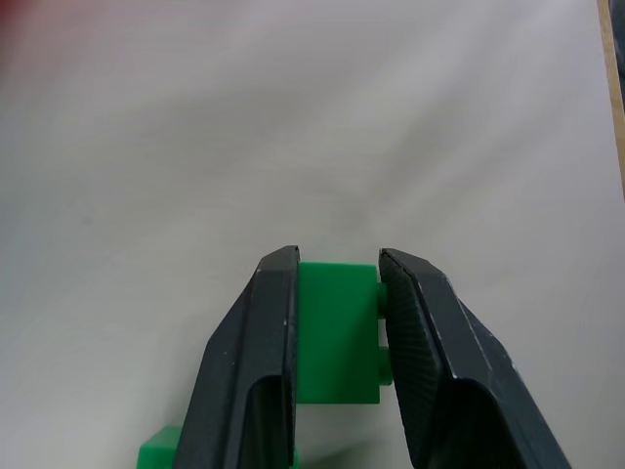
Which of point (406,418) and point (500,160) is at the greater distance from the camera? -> point (500,160)
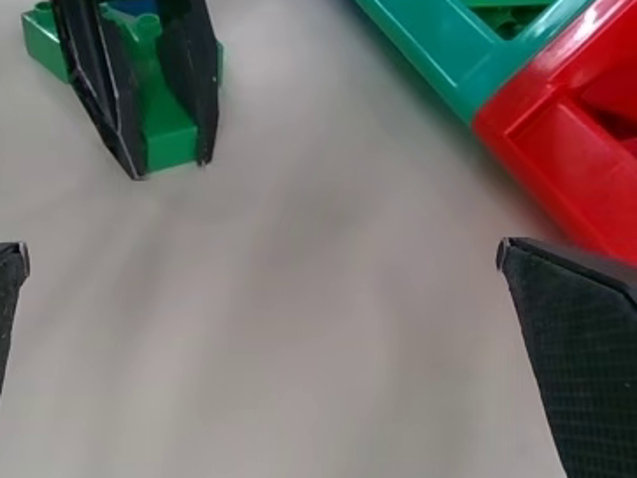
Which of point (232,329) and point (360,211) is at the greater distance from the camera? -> point (360,211)
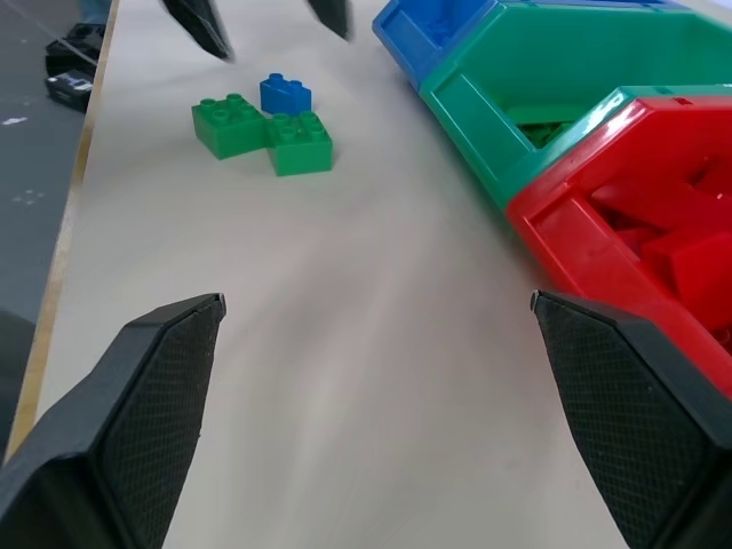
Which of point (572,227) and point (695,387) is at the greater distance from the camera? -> point (572,227)
